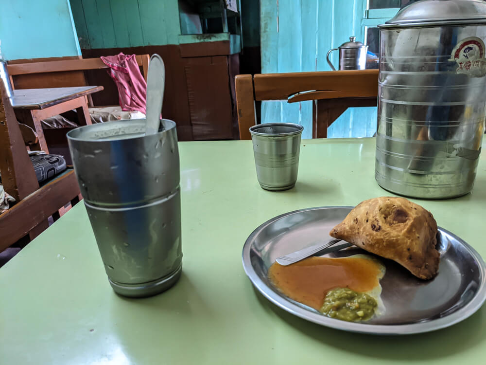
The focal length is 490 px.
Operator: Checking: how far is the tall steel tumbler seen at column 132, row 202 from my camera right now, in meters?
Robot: 0.427 meters.
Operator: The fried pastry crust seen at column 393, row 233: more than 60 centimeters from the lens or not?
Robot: Nope.
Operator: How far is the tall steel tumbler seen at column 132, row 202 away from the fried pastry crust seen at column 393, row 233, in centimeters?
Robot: 24.3 centimeters.
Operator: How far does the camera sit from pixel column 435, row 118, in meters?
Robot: 0.534 meters.
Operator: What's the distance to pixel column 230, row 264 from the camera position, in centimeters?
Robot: 48.4 centimeters.
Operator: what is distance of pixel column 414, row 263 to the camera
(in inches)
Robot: 17.9 inches.
